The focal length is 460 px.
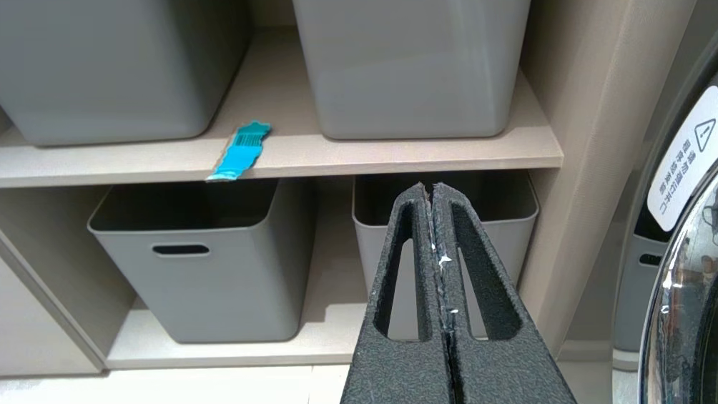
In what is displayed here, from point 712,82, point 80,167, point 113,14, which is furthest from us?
point 80,167

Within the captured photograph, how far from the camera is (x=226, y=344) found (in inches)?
34.29

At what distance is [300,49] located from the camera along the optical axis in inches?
30.91

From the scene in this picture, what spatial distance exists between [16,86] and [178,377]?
55.1 centimetres

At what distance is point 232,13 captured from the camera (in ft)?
2.38

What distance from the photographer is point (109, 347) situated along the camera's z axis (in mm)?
876

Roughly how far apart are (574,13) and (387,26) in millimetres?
204

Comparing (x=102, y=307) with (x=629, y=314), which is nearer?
(x=629, y=314)

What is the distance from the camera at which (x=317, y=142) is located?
598 mm

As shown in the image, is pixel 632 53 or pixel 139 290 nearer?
pixel 632 53

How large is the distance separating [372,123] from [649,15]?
30.3 centimetres

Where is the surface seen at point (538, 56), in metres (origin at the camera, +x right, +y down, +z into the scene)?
(0.241, -0.194, 0.607)

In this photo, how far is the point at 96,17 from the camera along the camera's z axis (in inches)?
19.92

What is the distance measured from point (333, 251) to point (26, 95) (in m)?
0.59

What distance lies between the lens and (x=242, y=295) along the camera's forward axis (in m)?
0.76

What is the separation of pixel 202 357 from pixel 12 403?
1.118 feet

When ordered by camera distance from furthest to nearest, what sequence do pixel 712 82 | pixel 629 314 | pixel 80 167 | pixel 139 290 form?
pixel 139 290 → pixel 80 167 → pixel 629 314 → pixel 712 82

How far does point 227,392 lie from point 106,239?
0.35 m

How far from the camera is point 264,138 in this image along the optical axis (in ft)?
2.02

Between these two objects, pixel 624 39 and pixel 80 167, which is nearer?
pixel 624 39

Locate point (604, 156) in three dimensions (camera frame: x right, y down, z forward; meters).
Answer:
(0.258, -0.047, 0.469)

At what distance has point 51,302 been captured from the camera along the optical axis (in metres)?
0.75

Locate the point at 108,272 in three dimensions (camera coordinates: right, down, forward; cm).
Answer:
(-46.1, 13.1, 88.4)
